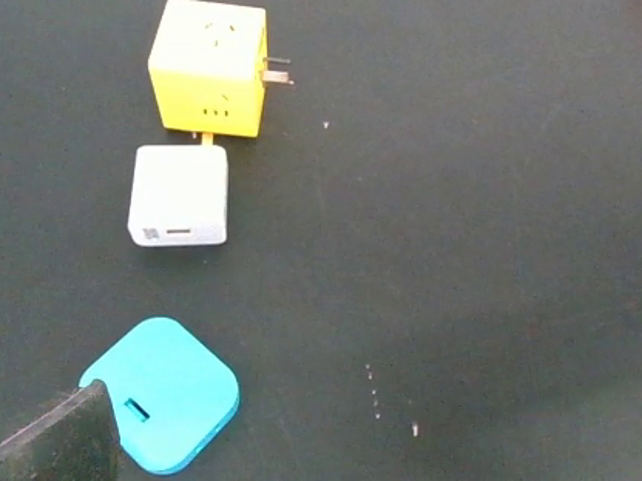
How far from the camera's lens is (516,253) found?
1.199 feet

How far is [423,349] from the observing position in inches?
13.14

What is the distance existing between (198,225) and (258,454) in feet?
0.407

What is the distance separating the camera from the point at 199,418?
0.295 metres

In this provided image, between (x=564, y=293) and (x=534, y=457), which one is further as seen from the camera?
(x=564, y=293)

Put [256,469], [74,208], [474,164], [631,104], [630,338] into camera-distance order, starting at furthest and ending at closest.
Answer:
[631,104]
[474,164]
[74,208]
[630,338]
[256,469]

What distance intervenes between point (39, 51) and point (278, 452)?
31.2cm

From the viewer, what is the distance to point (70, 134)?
394mm

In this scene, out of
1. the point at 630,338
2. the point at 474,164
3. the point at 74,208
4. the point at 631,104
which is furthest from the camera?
the point at 631,104

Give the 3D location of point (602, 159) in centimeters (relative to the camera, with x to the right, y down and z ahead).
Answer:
(19.8, -5.7, 40.6)

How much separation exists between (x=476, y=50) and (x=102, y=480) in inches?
16.84

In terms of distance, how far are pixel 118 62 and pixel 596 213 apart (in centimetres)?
33.9

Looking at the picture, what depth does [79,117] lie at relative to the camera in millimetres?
401

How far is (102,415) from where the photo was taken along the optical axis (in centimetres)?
9.6

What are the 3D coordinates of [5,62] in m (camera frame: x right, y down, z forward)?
(-0.208, -0.118, 0.421)

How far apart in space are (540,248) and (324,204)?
0.453 ft

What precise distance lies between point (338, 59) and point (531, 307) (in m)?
0.224

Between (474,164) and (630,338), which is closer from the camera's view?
(630,338)

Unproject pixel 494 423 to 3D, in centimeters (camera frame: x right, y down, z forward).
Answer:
(9.2, 9.7, 31.5)

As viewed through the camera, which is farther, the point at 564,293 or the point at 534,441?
the point at 564,293

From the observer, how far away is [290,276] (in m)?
0.352

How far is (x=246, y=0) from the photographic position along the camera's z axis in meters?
0.464

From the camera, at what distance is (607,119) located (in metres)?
0.424
